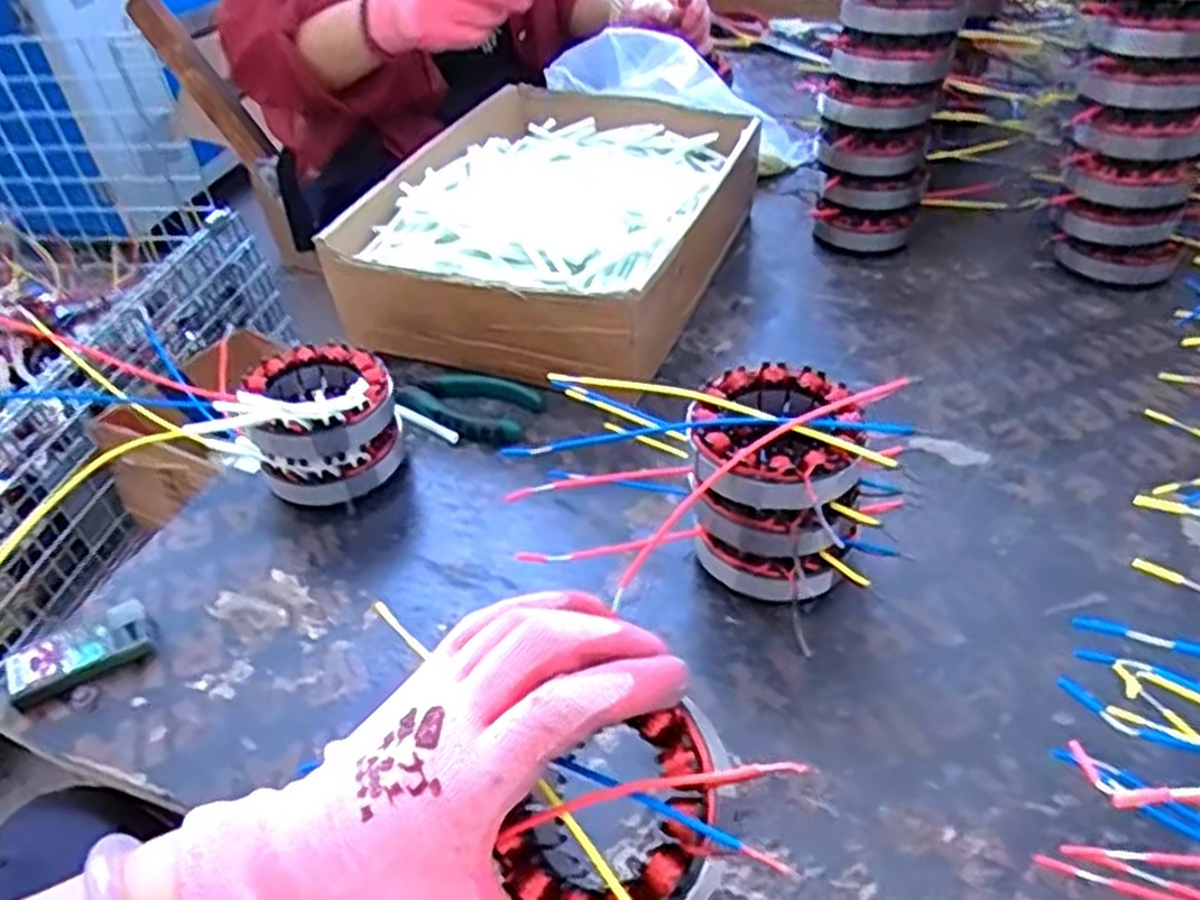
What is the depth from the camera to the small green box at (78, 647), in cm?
45.2
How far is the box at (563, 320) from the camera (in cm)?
69.6
